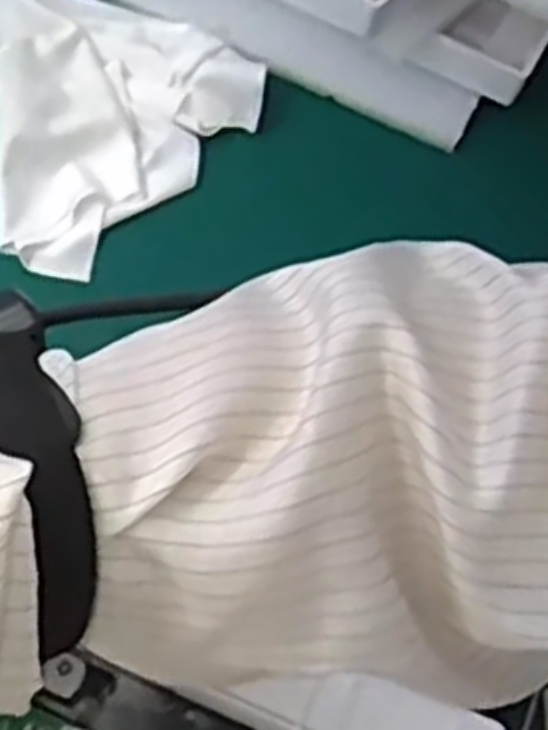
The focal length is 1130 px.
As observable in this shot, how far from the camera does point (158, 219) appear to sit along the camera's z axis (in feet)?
1.27

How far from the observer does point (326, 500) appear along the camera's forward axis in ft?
0.82

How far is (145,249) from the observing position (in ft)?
1.26

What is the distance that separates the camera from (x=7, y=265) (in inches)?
14.74

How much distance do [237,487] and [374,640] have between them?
4.6 cm

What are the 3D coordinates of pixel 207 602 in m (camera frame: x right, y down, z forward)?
(-0.015, 0.051, 0.249)

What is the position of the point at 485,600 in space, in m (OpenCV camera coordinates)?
(0.046, 0.052, 0.267)

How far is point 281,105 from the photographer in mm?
403

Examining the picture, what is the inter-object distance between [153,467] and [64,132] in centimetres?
17.1

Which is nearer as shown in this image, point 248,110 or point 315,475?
point 315,475

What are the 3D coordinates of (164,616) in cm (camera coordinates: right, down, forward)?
(-2.5, 5.5, 25.4)

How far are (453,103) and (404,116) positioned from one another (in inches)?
0.68

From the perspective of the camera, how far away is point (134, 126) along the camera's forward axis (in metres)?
0.39

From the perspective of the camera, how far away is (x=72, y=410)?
0.25 m

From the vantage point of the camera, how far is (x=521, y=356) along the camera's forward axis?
27.3 centimetres

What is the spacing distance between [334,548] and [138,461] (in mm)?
46

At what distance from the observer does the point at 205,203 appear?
391mm

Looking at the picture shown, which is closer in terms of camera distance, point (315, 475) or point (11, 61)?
point (315, 475)

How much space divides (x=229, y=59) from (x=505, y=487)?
20.1 centimetres

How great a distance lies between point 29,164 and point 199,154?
0.06 meters
